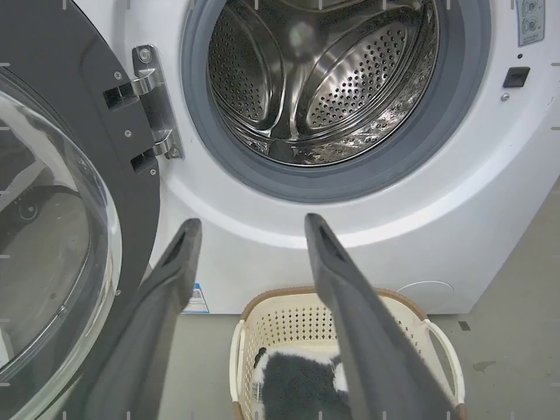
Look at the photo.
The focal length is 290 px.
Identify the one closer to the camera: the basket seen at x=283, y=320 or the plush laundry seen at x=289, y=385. The plush laundry
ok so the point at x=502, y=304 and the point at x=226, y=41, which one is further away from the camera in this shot The point at x=502, y=304
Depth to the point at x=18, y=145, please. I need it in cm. 22.4 cm
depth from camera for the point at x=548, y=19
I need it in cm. 32.5 cm
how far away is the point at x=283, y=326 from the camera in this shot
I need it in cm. 56.0 cm
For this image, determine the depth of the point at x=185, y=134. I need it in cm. 40.5 cm
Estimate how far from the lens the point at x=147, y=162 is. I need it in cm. 35.8 cm
